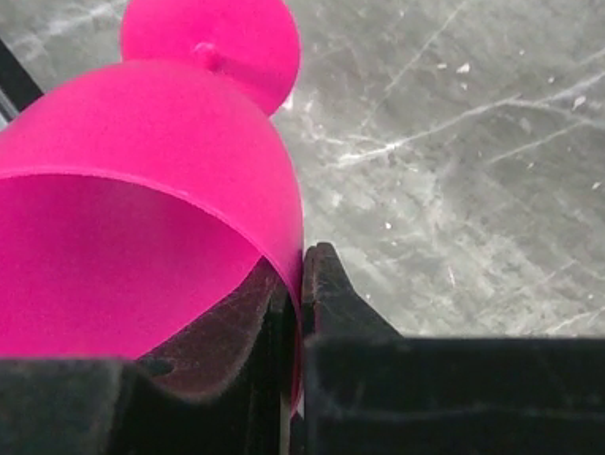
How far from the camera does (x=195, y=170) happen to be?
116 millimetres

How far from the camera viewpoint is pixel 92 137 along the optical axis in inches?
4.45

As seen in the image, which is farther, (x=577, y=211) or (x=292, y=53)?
(x=577, y=211)

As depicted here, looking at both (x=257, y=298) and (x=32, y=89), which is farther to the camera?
(x=32, y=89)

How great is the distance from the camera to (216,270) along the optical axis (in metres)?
0.19

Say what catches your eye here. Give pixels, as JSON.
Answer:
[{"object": "pink wine glass", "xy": [125, 167]}]

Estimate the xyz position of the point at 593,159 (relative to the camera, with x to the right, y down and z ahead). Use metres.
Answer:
(0.166, -0.039, 0.346)

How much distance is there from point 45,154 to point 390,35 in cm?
28.5

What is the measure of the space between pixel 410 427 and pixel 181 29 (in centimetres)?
23.6

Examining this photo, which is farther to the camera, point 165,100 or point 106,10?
point 106,10

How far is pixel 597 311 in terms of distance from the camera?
35.6 cm

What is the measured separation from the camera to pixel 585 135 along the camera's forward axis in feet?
1.13

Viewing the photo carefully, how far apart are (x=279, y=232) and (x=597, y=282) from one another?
0.29 metres

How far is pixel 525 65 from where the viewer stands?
0.34 meters

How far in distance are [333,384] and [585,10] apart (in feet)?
1.20

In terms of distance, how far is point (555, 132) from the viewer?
347 millimetres

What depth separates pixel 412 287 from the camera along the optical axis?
374 millimetres

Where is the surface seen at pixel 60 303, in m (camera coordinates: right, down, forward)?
(-0.065, 0.020, 0.173)
